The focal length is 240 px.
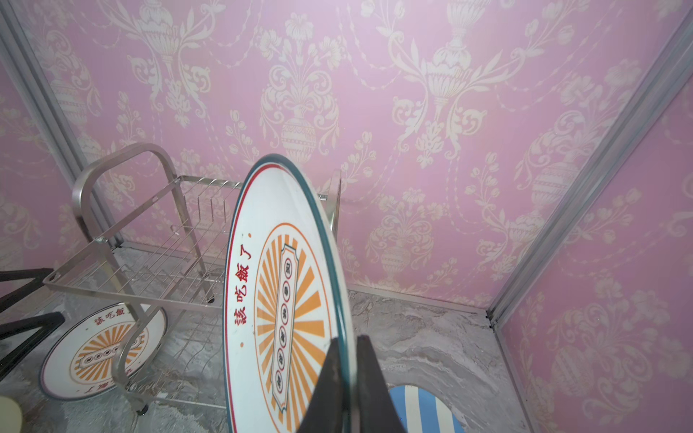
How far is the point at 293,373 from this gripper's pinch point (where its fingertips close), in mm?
69

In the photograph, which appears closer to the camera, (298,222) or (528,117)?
(298,222)

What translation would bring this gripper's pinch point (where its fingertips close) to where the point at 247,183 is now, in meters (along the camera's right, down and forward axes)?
(-0.076, -0.071, 0.089)

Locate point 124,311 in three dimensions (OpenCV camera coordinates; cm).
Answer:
(-52.9, 21.9, 57.6)

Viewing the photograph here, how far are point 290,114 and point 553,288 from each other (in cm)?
70.1

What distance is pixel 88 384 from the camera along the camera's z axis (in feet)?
1.514

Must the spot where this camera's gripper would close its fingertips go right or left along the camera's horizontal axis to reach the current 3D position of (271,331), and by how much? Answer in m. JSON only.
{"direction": "left", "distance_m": 0.054}

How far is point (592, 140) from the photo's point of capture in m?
0.465

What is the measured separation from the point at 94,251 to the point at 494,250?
0.777 m

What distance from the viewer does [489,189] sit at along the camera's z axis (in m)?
0.544

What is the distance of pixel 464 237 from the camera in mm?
619

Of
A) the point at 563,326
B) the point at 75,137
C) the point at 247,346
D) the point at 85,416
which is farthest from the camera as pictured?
the point at 75,137

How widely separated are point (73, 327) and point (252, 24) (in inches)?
27.46

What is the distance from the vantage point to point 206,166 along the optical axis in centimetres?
61.3

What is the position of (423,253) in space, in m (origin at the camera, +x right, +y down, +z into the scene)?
(0.208, 0.103, 0.662)

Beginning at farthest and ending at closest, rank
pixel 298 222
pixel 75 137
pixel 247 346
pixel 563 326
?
pixel 75 137 > pixel 563 326 > pixel 247 346 > pixel 298 222

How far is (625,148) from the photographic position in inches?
17.21

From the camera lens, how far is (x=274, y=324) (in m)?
0.170

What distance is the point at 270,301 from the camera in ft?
0.588

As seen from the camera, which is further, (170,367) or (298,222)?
(170,367)

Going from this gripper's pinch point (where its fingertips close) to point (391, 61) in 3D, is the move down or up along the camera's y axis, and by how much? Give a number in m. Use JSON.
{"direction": "up", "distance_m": 0.308}

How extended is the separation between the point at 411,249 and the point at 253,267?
52.1cm

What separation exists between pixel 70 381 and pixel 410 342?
0.704 metres

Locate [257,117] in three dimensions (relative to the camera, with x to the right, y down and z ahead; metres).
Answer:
(-0.195, -0.194, 0.530)

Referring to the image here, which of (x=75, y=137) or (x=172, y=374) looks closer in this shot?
(x=172, y=374)

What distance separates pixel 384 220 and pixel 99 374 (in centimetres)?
66.5

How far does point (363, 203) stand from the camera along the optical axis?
1.992 ft
